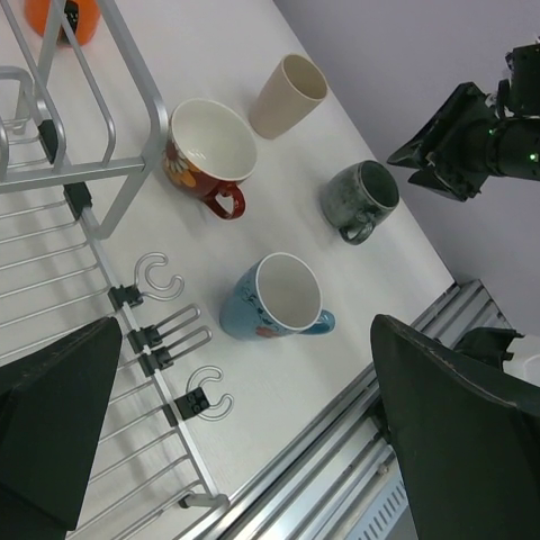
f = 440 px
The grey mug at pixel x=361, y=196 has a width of 114 mm.
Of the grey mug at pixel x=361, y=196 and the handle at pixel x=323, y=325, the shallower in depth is the handle.
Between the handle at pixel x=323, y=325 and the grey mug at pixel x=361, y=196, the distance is 215 mm.
